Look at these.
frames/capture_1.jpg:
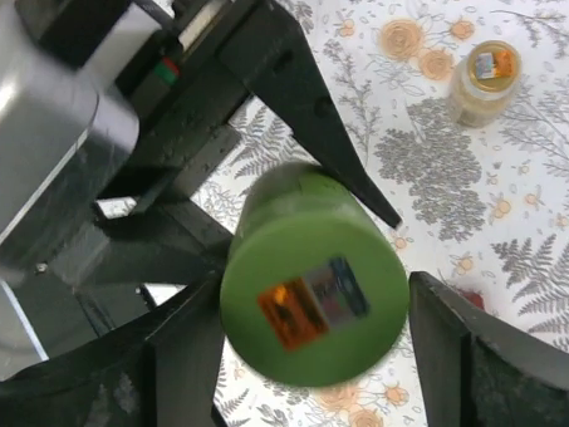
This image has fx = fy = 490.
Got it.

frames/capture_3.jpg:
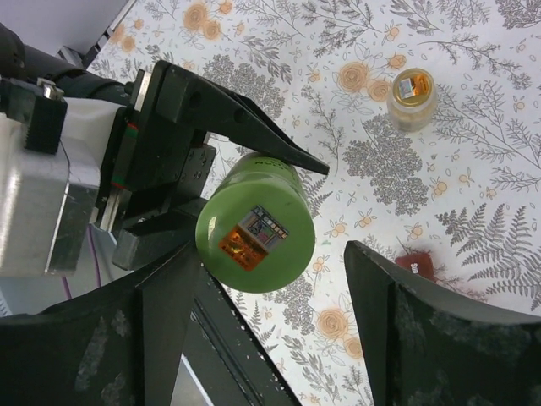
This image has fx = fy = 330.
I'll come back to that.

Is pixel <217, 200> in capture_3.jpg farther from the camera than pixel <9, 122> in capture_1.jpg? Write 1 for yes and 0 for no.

1

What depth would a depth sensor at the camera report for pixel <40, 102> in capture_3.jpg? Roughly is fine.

about 4 inches

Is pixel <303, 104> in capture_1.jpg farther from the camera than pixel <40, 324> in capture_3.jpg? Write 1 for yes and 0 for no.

1

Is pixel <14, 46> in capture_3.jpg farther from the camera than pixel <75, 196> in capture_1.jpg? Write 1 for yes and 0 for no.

1

